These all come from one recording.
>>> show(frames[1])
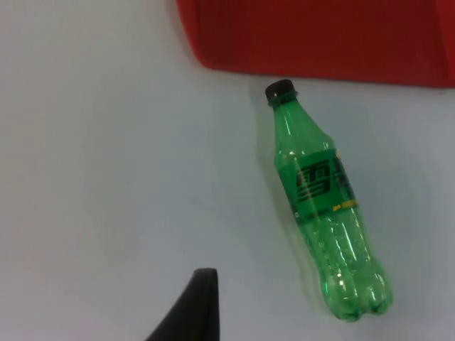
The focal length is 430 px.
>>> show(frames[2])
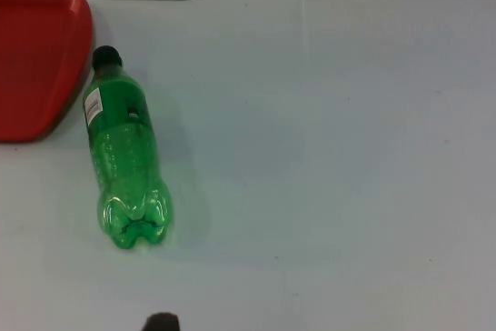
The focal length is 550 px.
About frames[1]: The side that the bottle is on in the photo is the right.
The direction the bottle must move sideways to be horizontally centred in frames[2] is right.
